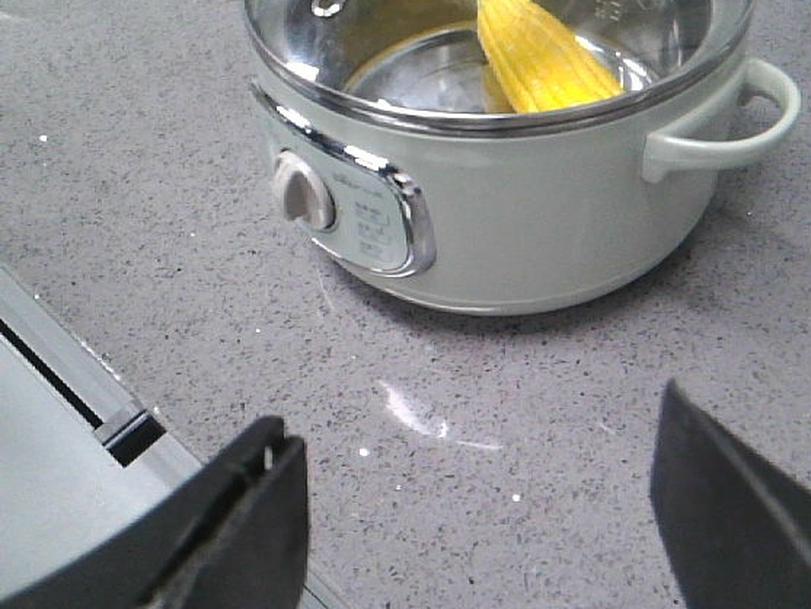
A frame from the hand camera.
(1) Measure the straight-line distance from the metal knob at (302, 194) to the corn at (545, 72). Give it in millimetres.
Solution: about 138mm
(2) How long is the metal knob at (302, 194), measured along its longest visible side? Give it in millimetres.
Solution: about 38mm
